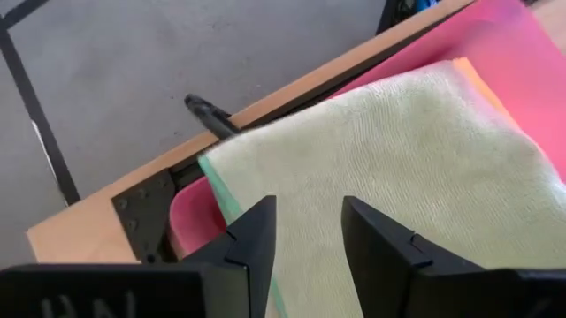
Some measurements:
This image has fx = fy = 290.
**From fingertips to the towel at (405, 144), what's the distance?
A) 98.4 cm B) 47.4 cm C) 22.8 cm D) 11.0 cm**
D)

